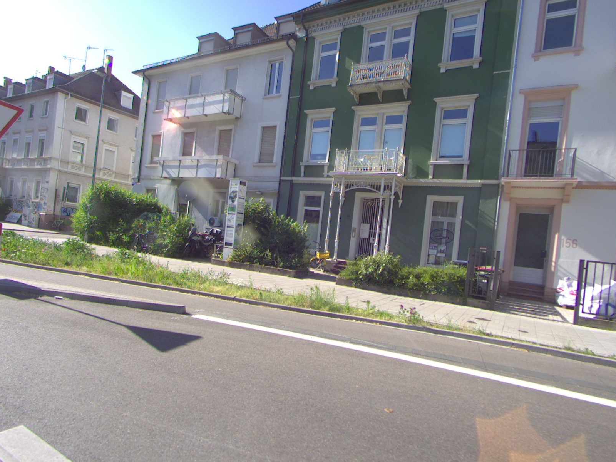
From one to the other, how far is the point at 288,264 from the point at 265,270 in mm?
923

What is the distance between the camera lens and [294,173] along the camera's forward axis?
19.4m

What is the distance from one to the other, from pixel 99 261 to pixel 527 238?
604 inches

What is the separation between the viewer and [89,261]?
34.8ft

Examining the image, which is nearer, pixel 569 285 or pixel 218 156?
pixel 569 285

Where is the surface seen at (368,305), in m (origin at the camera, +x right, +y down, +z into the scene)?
(1.46, 1.76, 9.33)

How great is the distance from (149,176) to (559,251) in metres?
23.0

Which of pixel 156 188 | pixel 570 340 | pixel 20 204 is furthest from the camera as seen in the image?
pixel 20 204

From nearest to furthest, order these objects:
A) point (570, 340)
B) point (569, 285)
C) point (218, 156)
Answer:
1. point (570, 340)
2. point (569, 285)
3. point (218, 156)

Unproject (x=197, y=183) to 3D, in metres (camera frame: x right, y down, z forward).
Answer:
(-6.71, -2.79, 22.83)

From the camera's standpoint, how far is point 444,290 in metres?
11.0

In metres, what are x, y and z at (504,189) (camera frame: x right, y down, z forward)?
(7.42, -1.49, 14.76)

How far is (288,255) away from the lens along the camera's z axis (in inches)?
601

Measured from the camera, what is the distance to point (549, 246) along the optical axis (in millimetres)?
14535

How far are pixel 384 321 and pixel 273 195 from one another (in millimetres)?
13339

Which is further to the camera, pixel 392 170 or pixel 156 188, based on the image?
pixel 156 188

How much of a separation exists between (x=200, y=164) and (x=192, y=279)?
1229 centimetres

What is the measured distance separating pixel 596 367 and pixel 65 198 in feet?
118

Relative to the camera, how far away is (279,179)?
19855mm

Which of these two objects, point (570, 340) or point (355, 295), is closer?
point (570, 340)

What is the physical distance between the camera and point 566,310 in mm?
12294

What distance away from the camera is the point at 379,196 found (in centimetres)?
1716

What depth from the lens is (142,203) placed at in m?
20.6
